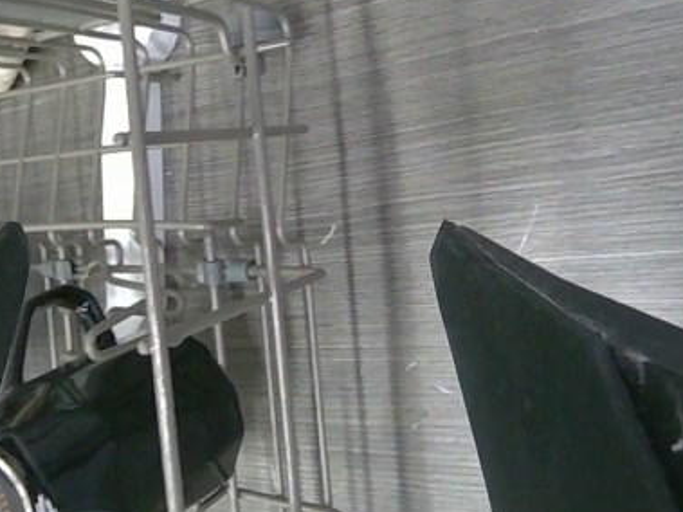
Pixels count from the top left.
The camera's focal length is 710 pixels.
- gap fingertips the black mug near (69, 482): 14.7 centimeters.
